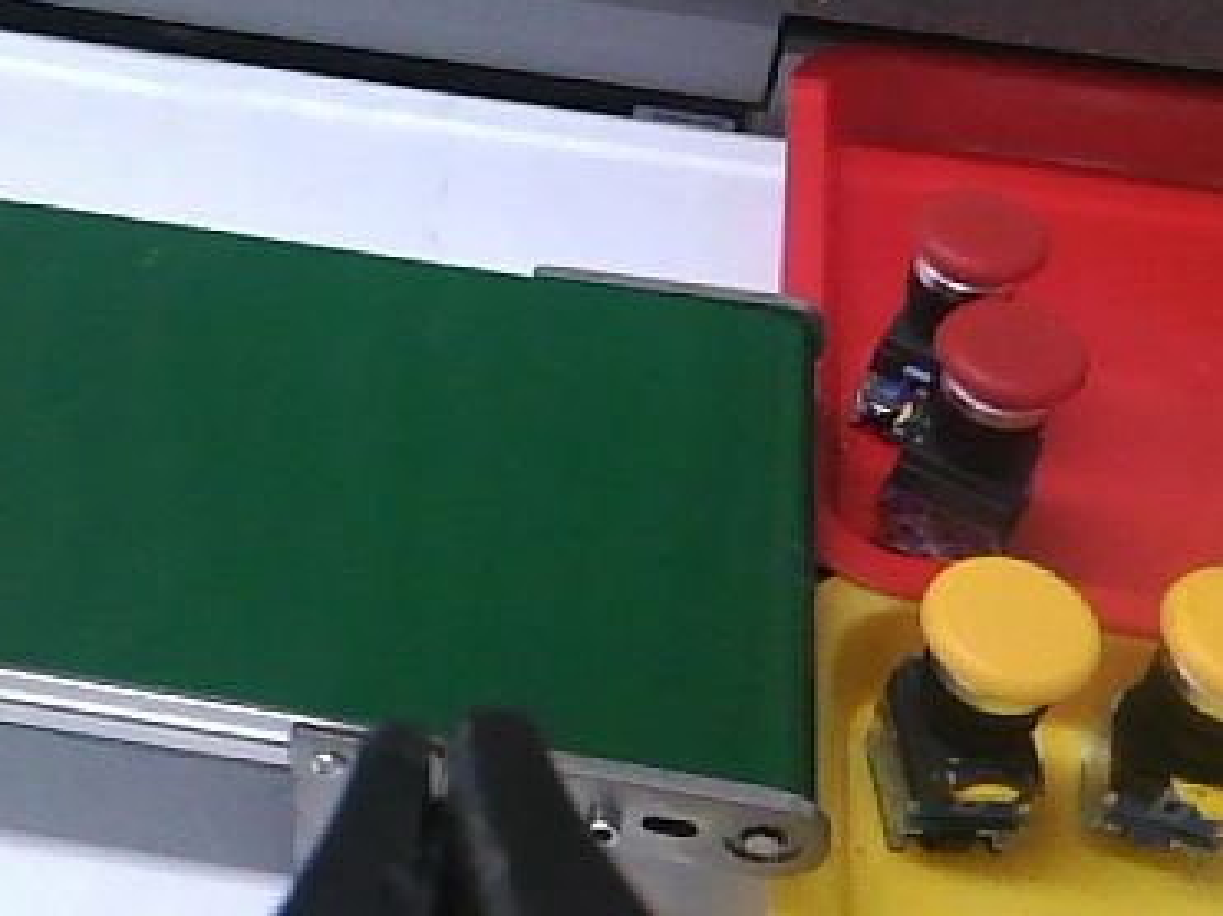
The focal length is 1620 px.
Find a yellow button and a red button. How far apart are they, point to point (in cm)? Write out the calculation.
Yellow button: pixel (1010, 630), depth: about 35.4 cm
Red button: pixel (970, 235), depth: about 44.7 cm
Difference across the image: about 9.8 cm
Depth difference = 44.7 - 35.4 = 9.3 cm
Total distance = sqrt(difference across the image^2 + depth difference^2) = sqrt(9.8^2 + 9.3^2) = 13.5 cm
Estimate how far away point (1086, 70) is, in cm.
57.0
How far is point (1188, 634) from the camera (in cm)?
35.7
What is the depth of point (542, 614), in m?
0.363
